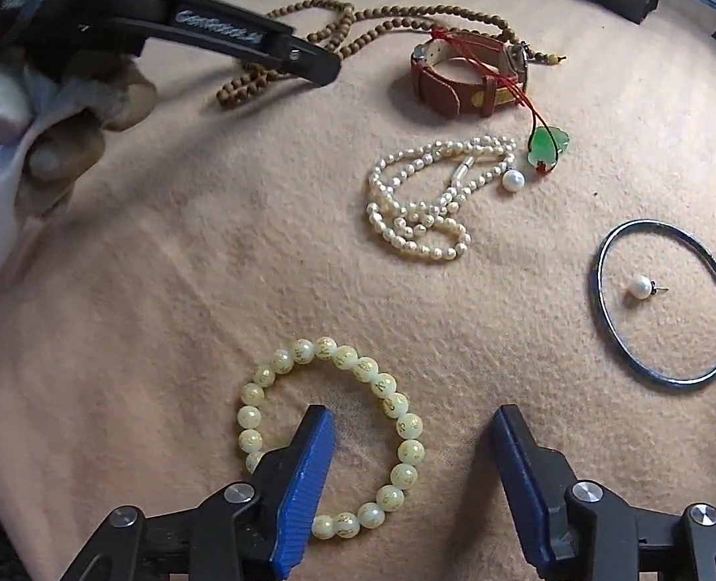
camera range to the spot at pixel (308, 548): 4.1 in
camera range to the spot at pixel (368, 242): 5.8 in
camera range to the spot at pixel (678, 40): 8.4 in
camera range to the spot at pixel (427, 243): 5.7 in
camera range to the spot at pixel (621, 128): 6.4 in
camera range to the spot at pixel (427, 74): 6.6 in
